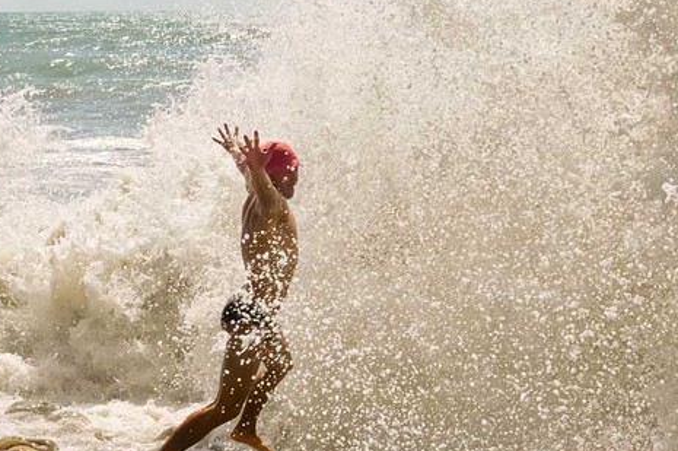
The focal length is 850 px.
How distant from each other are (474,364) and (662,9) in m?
2.21

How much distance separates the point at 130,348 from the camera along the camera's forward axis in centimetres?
664

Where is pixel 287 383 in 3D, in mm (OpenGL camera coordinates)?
(-327, -983, -5367)

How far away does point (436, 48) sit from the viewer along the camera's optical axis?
581cm

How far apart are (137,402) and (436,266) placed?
249 centimetres

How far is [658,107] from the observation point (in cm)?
459

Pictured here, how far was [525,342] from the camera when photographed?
15.3ft

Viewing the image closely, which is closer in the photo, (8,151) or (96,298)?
(96,298)

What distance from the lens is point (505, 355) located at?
15.4ft

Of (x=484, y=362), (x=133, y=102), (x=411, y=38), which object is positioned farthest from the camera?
(x=133, y=102)

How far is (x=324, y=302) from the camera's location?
215 inches

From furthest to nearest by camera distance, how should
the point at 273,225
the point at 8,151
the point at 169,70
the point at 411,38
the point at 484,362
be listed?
the point at 169,70, the point at 8,151, the point at 411,38, the point at 484,362, the point at 273,225

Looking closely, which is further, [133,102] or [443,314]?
[133,102]

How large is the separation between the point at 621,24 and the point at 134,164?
990 centimetres

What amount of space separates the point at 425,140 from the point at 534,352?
1.68m

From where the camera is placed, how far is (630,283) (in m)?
4.34

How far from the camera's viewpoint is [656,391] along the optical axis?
399 cm

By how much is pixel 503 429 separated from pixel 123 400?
2970mm

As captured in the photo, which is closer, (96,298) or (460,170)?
(460,170)

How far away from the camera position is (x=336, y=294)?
5.47m

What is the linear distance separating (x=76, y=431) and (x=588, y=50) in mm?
3972

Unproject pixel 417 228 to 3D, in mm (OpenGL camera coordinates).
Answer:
(492, -14, -5423)

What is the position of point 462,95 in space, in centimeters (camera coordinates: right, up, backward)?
(79, 84, -547)
